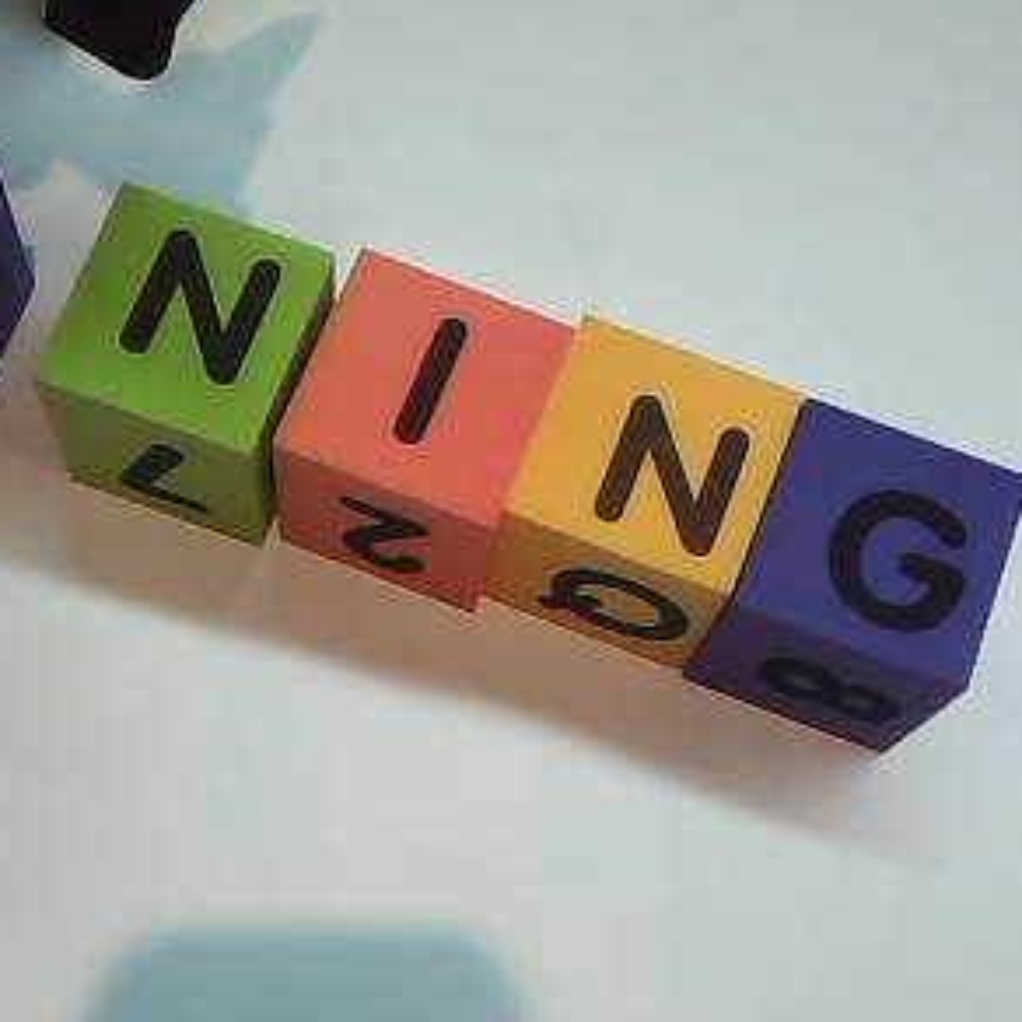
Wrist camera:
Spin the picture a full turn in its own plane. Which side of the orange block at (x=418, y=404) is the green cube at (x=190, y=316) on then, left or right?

left

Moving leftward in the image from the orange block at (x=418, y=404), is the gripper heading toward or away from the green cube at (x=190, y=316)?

toward

